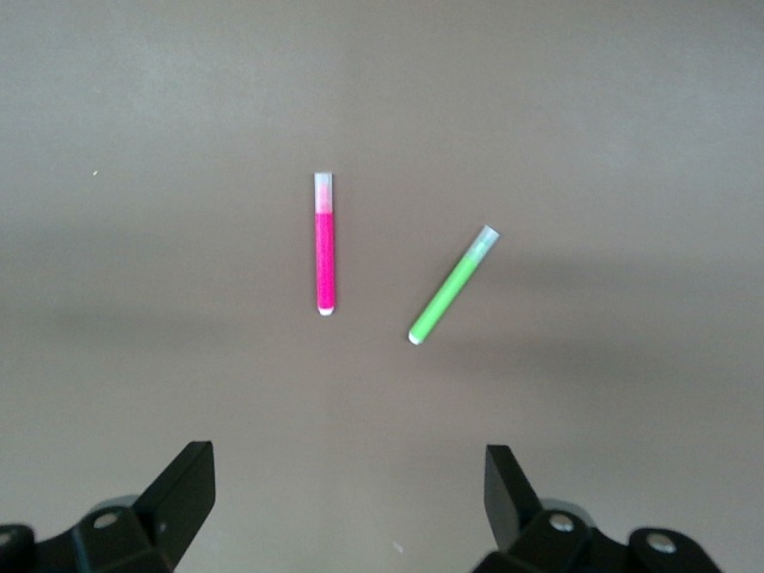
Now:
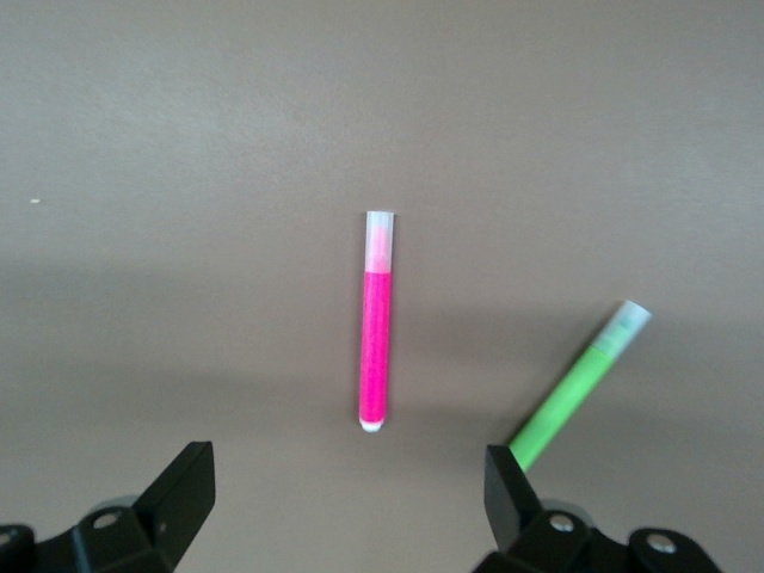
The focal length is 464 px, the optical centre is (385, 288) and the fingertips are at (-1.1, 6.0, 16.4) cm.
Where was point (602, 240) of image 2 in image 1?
[468, 187]
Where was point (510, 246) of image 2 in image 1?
[409, 193]
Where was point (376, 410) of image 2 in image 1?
[328, 301]
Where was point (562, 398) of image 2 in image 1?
[445, 291]
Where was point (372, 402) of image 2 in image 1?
[325, 297]
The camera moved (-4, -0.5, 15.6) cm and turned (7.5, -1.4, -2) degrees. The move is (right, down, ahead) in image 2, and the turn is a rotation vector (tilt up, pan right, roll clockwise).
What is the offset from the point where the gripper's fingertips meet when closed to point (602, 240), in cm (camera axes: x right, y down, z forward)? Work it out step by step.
Same point in image 1: (468, 187)
Lens distortion: small
With the camera's turn undone = (468, 187) rotated by (-7.5, 1.4, 2) degrees = (480, 252)
Shift in x = 480 - 602 = -122 px
Pixels from centre = 480 - 385 = 95 px
Depth = (focal length × move right - pixels from centre × move ahead) / shift = (464 × (-4) - 95 × 15.6) / (-122) = (-1856 - 1482) / (-122) = -3338 / (-122) = 27.4 cm
Right of the camera = (x - centre x) × depth / focal length = (602 - 385) × 27.4 / 464 = 12.8 cm
Down from the camera = (y - centre y) × depth / focal length = (240 - 288) × 27.4 / 464 = -2.8 cm
From the fingertips = (right, down, depth) - fingertips = (12.8, -2.8, 27.4) - (-1.1, 6.0, 16.4) = (13.9, -8.8, 11.0) cm
Would the fingertips close on that exact spot? no
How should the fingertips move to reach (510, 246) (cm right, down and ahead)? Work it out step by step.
Same point in image 1: (409, 193)
Lens distortion: small
With the camera's turn undone = (409, 193) rotated by (-7.5, 1.4, 2) degrees = (422, 256)
Shift in x = 422 - 510 = -88 px
Pixels from centre = 422 - 385 = 37 px
Depth = (focal length × move right - pixels from centre × move ahead) / shift = (464 × (-4) - 37 × 15.6) / (-88) = (-1856 - 577.2) / (-88) = -2433.2 / (-88) = 27.6 cm
Right of the camera = (x - centre x) × depth / focal length = (510 - 385) × 27.6 / 464 = 7.4 cm
Down from the camera = (y - centre y) × depth / focal length = (246 - 288) × 27.6 / 464 = -2.5 cm
From the fingertips = (right, down, depth) - fingertips = (7.4, -2.5, 27.6) - (-1.1, 6.0, 16.4) = (8.5, -8.5, 11.2) cm
Would the fingertips close on that exact spot? no
